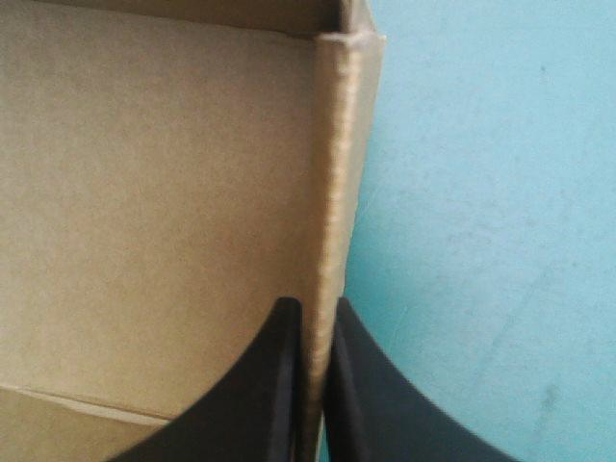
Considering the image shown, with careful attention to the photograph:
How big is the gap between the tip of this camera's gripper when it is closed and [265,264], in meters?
0.066

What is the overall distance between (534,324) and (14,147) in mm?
228

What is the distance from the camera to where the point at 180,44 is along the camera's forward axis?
16.7cm

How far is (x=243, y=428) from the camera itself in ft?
0.218

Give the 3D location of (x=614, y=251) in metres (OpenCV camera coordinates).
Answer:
(0.133, 0.019, 0.208)

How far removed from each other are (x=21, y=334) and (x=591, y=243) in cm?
25.3

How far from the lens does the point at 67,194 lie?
0.627 feet

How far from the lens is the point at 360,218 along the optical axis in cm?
21.6

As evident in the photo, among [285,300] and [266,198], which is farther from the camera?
[266,198]

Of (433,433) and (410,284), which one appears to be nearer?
(433,433)

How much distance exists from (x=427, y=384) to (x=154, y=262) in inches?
5.12

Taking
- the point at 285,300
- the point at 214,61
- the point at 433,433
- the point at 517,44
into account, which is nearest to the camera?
the point at 433,433

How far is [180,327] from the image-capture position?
199mm

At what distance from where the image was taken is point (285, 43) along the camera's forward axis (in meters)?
0.161

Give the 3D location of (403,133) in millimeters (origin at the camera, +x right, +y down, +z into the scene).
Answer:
(44, -34, 215)

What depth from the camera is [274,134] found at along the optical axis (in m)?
0.170

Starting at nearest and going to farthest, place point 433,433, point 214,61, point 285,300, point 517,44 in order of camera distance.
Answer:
1. point 433,433
2. point 285,300
3. point 214,61
4. point 517,44

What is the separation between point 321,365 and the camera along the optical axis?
101mm

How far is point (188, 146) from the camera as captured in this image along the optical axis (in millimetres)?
177

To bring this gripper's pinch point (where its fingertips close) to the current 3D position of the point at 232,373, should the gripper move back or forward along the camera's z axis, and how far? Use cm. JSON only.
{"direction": "back", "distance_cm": 3.9}

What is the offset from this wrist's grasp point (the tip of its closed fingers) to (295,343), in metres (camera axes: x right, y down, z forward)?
(-0.004, -0.005, -0.025)

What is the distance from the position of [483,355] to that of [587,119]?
4.44 inches

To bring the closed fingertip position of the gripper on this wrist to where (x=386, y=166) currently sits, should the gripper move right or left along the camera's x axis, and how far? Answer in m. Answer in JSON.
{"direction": "right", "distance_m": 0.035}

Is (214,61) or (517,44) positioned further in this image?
(517,44)

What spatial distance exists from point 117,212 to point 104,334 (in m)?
0.056

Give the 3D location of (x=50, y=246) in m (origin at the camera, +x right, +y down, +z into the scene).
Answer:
(-0.107, 0.016, 0.200)

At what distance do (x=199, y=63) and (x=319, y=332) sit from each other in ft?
0.362
